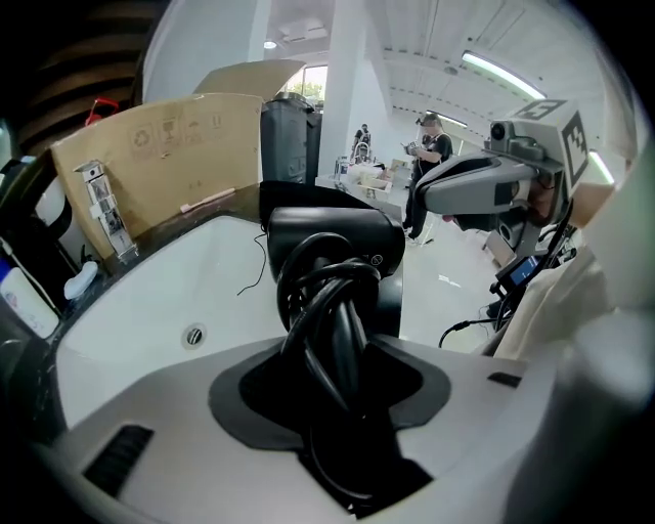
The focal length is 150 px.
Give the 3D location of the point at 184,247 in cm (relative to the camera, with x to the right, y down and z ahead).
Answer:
(-27.1, -2.8, 23.2)

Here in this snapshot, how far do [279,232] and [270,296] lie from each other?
0.677 ft

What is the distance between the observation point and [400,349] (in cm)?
8.1

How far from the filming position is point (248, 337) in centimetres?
25.0

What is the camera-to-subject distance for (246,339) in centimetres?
24.8

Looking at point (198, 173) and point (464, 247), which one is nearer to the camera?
point (198, 173)

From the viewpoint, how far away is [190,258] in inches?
9.78

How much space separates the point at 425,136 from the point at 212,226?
2.10 meters

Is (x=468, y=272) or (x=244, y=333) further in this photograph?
(x=468, y=272)

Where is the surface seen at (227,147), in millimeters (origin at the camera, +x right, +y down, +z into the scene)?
(-270, -310, 320)

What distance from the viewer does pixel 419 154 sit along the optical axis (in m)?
1.28

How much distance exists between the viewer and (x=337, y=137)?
1.08 meters

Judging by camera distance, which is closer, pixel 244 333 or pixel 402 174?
pixel 244 333

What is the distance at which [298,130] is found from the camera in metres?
0.92

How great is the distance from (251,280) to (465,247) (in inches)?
121.76

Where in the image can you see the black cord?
[331,306]

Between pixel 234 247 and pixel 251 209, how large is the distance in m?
0.09

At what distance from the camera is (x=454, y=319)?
3.632 feet
